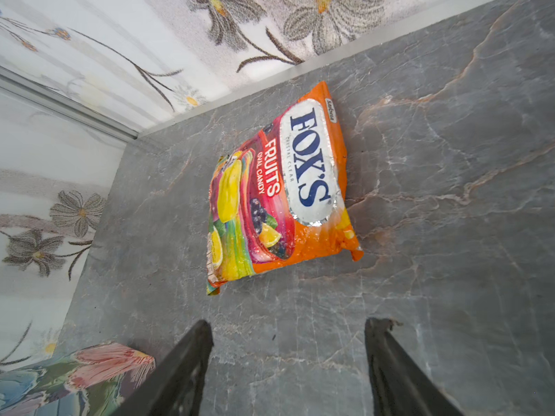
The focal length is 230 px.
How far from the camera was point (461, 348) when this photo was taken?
0.109 meters

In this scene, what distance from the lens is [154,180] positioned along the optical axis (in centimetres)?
39.7

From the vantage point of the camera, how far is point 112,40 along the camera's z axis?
0.307m

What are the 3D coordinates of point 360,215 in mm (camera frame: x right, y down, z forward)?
(56, 4, 155)

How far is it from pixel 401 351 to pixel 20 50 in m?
0.617

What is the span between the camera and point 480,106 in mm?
126

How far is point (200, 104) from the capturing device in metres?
0.388

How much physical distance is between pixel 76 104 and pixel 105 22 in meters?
0.317

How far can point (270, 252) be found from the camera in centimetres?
16.0

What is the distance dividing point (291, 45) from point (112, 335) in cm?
42.6

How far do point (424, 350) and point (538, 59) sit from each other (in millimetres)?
149

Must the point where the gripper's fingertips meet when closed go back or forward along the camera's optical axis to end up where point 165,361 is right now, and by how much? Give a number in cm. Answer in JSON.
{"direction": "back", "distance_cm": 2.0}

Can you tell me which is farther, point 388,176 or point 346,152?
point 346,152

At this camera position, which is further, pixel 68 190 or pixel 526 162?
pixel 68 190

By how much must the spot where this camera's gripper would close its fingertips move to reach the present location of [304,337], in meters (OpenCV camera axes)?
(0.016, 0.033, 0.063)

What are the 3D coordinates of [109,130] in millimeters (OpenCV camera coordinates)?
(-397, -172, 559)

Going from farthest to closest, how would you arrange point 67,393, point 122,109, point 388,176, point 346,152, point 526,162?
point 122,109 > point 67,393 > point 346,152 > point 388,176 > point 526,162

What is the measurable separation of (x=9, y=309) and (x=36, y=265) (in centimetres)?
8.5

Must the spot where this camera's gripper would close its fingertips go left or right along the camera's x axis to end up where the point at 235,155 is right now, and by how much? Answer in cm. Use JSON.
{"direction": "left", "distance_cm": 3.9}

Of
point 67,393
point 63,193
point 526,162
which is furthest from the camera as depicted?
point 63,193

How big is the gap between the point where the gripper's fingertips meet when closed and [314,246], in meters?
0.057

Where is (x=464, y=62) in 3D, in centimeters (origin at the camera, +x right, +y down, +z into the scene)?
(11.3, -8.2, 13.6)

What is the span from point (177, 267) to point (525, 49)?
32.9cm

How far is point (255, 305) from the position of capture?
0.192m

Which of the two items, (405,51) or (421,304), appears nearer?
(421,304)

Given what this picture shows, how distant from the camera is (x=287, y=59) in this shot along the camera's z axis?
0.260 meters

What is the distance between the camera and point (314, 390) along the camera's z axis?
14.7 centimetres
